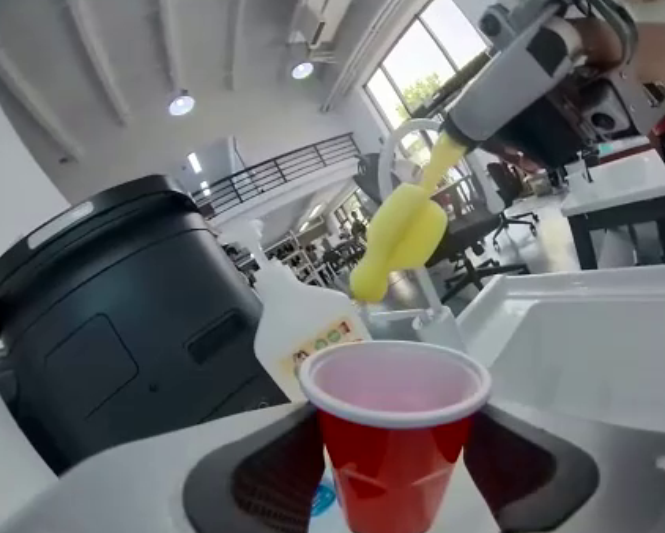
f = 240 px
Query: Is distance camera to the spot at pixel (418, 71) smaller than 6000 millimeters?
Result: yes
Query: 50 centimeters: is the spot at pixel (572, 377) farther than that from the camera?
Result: no
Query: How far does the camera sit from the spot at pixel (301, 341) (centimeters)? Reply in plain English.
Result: The z-distance from the camera to the spot at pixel (301, 341) is 19.1 centimeters.
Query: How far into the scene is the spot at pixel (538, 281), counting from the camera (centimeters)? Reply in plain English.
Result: The distance between the lens and the spot at pixel (538, 281) is 33.2 centimeters.
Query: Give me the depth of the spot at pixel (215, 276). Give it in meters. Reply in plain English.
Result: In camera coordinates, the spot at pixel (215, 276) has a depth of 0.478 meters.
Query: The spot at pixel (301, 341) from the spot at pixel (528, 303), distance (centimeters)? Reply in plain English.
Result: In the real scene, the spot at pixel (301, 341) and the spot at pixel (528, 303) are separated by 38.5 centimeters, point to point.
